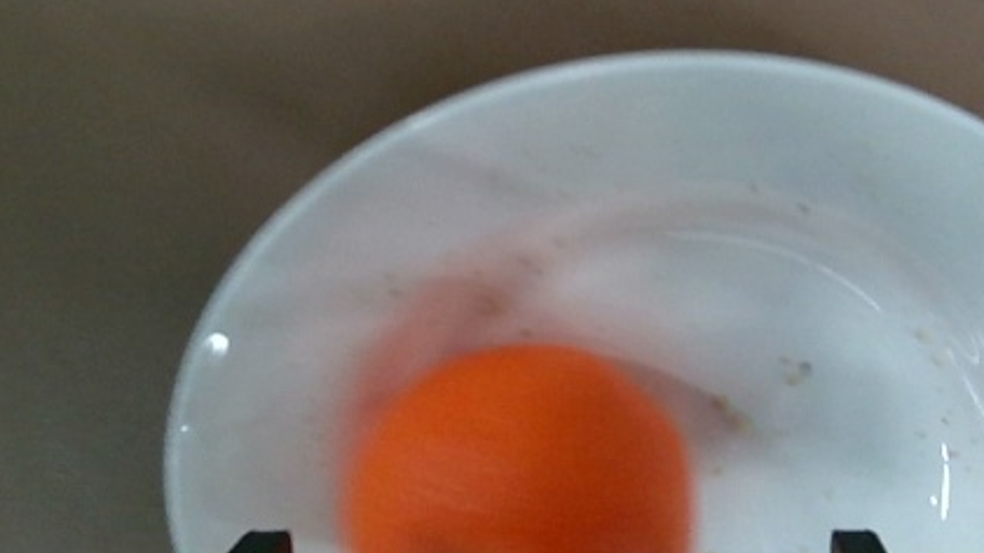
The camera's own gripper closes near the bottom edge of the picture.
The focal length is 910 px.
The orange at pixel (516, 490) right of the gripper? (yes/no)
no
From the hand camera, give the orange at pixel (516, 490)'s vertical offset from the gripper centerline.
0.002 m up
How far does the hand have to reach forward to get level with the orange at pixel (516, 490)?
0.022 m
